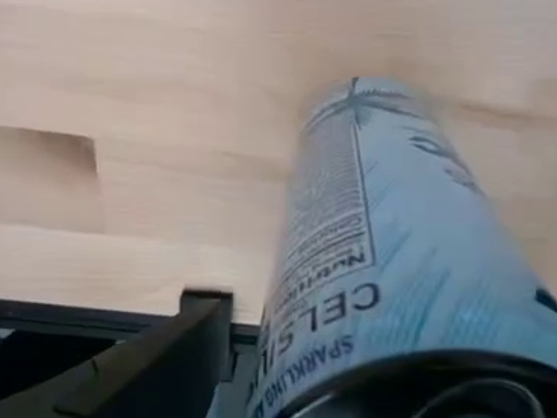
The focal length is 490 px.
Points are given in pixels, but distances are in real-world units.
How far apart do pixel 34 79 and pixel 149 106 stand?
45mm

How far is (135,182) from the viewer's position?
233mm

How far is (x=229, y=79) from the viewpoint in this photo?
0.679 feet

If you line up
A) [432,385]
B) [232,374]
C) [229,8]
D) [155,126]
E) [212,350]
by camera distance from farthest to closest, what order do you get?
[232,374] > [155,126] > [229,8] > [212,350] > [432,385]

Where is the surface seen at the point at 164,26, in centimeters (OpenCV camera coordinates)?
(-4.3, -7.0, 19.8)

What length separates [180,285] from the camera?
26.2 cm

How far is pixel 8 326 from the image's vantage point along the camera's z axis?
0.27 metres

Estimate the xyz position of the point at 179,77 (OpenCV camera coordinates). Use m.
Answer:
(-0.040, -0.053, 0.208)

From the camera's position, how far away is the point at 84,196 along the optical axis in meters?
0.24

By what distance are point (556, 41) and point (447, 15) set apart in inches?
1.82

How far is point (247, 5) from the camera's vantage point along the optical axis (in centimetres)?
19.2

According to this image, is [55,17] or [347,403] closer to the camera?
[347,403]

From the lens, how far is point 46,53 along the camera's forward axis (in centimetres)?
20.7

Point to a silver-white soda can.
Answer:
[374,244]

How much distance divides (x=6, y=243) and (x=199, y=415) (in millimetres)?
199

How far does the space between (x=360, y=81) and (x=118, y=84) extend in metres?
0.10

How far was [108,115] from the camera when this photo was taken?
8.59 inches

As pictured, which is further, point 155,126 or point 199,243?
point 199,243
